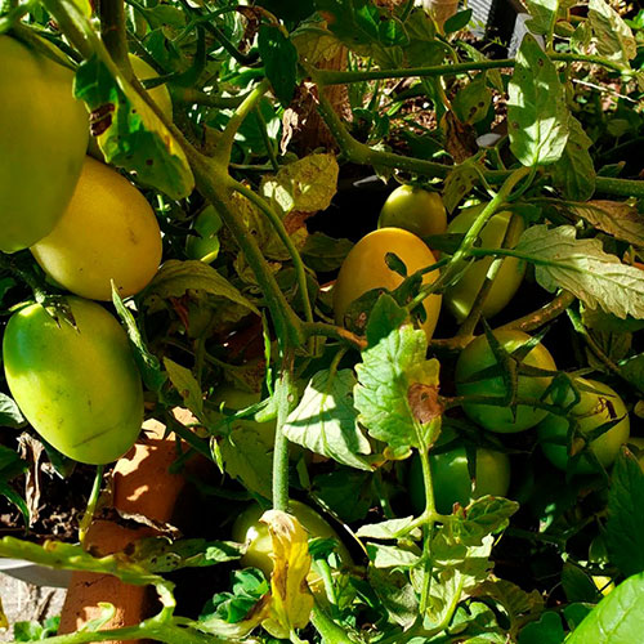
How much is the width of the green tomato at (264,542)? 5.5 cm
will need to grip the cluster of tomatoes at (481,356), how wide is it 9.0 cm
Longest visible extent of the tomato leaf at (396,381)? 6.2 cm
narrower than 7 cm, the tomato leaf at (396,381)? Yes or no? Yes
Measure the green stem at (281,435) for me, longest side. 6.7 cm
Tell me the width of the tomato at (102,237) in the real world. 5.3 cm
